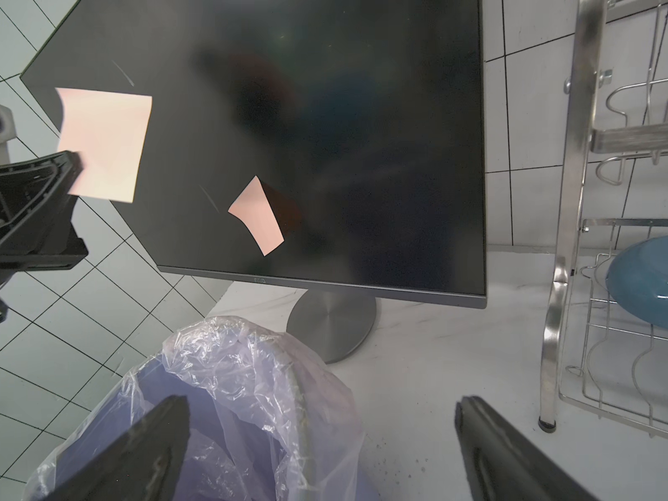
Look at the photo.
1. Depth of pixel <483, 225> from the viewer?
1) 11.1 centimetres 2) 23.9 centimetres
2) 23.9 centimetres
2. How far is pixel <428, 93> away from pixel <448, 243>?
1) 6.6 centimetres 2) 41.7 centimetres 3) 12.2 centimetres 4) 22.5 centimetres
3) 12.2 centimetres
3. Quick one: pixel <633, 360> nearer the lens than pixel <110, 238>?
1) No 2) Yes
2) Yes
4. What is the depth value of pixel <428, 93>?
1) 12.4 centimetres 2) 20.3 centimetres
2) 20.3 centimetres
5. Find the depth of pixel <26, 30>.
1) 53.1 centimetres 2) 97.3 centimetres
1) 53.1 centimetres
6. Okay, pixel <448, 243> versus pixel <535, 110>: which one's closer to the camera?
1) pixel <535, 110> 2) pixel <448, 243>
2) pixel <448, 243>
